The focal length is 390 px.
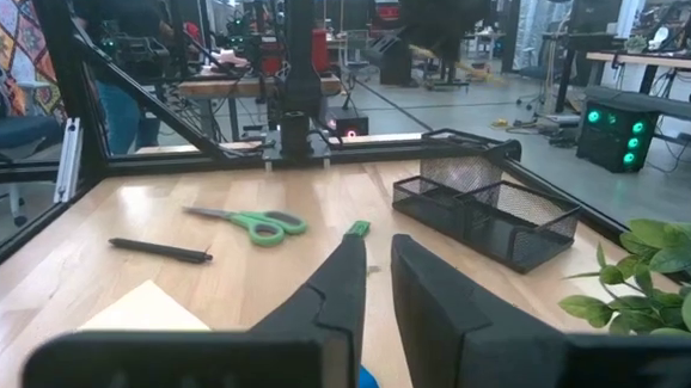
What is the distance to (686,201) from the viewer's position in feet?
8.212

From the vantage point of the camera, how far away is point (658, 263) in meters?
0.221

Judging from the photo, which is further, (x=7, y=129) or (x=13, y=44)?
(x=13, y=44)

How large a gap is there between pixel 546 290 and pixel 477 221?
0.134 m

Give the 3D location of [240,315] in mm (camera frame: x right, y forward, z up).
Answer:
(-96, 356, -112)

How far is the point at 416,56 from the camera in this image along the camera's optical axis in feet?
1.540

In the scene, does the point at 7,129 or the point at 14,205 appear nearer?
the point at 7,129

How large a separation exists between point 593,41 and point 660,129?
0.955 meters

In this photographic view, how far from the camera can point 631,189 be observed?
8.862ft

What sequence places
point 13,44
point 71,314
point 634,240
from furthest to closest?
1. point 13,44
2. point 71,314
3. point 634,240

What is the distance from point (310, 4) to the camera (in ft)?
2.022

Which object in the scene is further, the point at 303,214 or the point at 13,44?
the point at 13,44

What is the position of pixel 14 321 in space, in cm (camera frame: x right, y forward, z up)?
(-30.2, 34.9, -11.7)

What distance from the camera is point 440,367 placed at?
70 mm

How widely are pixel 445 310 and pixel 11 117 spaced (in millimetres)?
3436

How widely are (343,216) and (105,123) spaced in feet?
1.645

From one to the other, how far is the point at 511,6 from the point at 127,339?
5.361m

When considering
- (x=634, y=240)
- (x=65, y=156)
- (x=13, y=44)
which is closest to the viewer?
(x=634, y=240)

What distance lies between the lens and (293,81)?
66.2 cm

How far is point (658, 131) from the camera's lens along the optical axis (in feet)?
10.895

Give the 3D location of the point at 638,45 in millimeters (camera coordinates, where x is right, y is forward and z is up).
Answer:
(2389, 3210, 1206)

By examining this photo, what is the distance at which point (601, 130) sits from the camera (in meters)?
3.163

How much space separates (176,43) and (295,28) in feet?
5.463
